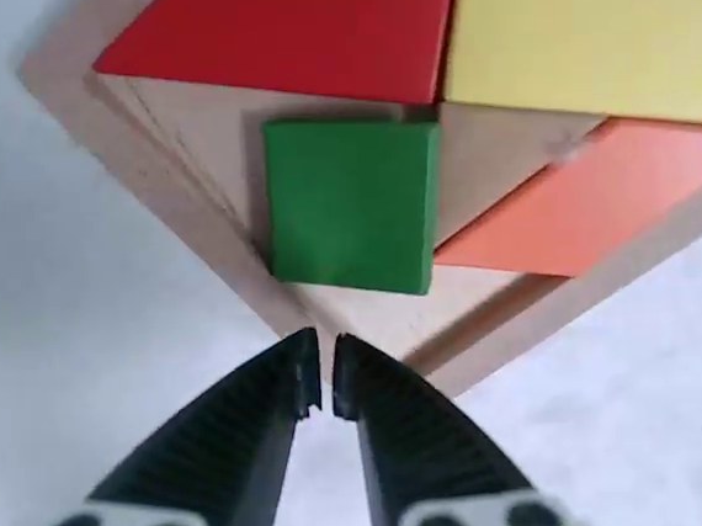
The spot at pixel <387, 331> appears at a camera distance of 5.9in.
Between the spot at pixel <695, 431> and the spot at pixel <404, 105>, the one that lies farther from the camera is the spot at pixel <695, 431>.
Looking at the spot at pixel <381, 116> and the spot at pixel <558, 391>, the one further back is the spot at pixel <558, 391>.
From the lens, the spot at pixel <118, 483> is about 3.2in away.
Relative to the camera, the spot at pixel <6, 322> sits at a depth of 5.6in.
